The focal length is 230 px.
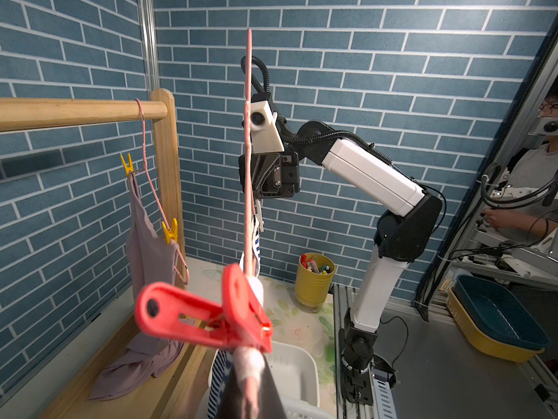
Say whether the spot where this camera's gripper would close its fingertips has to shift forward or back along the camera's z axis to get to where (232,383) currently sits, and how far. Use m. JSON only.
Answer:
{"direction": "back", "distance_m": 0.021}

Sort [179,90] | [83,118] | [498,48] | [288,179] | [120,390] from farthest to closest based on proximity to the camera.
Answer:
[179,90] > [498,48] > [120,390] > [288,179] > [83,118]

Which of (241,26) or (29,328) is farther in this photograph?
(241,26)

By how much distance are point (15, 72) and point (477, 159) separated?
108.7 cm

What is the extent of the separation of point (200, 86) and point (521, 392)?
1.22 metres

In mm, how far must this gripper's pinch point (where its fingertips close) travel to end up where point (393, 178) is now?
423

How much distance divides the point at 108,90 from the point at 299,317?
33.11 inches

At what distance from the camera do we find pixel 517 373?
2.386ft

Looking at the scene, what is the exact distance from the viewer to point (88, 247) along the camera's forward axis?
0.60 meters

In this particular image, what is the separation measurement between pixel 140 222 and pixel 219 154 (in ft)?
1.45

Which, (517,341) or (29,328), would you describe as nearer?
(29,328)

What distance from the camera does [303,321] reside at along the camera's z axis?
2.460 ft

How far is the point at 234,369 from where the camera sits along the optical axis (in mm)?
78

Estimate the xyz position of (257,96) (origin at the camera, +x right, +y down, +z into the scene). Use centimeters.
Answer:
(-3.4, -14.9, 34.3)

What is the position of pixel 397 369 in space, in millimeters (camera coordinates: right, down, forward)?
(320, 411, 665)

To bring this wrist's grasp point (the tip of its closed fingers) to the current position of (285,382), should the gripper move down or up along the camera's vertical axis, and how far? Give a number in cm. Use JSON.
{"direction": "down", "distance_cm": 34.7}

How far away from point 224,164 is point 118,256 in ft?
1.54

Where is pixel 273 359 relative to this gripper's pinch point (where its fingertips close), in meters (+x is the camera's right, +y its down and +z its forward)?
(-0.005, 0.316, 0.511)

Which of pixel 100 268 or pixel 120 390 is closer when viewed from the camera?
pixel 120 390

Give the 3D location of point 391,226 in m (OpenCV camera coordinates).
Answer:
(0.214, 0.033, 0.486)

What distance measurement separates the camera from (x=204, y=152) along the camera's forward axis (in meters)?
0.85

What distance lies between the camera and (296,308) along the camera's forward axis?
0.80 m

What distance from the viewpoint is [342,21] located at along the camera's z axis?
658 mm

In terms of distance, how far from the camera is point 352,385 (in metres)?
0.59

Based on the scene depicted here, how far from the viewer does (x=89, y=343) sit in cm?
55.8

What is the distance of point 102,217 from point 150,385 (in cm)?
45.5

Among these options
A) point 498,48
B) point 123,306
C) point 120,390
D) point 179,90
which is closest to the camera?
point 120,390
